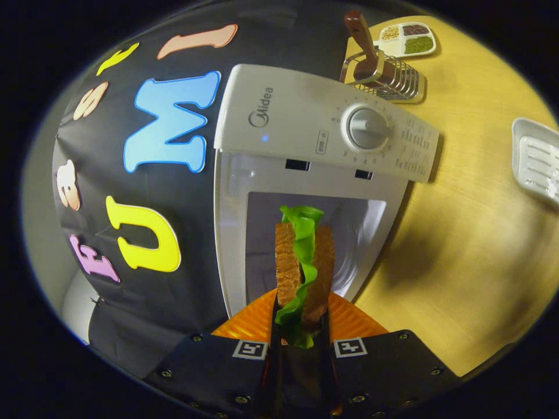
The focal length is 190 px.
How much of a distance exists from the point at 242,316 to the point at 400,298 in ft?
0.844

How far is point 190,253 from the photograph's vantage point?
1.837 ft

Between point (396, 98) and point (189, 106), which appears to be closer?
point (396, 98)

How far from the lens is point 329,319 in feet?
0.289

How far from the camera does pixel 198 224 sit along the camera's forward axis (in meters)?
0.530

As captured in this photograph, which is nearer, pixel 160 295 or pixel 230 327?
pixel 230 327

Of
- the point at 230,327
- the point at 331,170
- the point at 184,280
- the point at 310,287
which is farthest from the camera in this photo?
the point at 184,280

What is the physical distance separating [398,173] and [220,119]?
0.533ft

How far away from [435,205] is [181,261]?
69.9cm

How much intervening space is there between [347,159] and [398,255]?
208mm

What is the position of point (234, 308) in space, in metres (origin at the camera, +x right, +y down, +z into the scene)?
(-0.066, 0.154, 0.220)

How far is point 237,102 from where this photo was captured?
0.339 ft

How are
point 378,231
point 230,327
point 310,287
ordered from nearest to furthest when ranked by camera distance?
point 230,327 → point 310,287 → point 378,231

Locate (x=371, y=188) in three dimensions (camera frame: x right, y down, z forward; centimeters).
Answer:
(10.5, -2.8, 19.4)

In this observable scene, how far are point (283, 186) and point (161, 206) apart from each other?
49.1 centimetres

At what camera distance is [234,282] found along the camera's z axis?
0.199m

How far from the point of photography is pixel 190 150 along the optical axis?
18.10 inches

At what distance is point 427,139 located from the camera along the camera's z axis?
0.142m

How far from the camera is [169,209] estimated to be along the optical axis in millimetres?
501

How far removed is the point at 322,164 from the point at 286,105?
3.00 inches

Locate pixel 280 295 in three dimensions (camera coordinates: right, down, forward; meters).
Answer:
(0.000, 0.063, 0.108)

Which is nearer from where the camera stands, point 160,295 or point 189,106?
point 189,106

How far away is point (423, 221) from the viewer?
0.199m
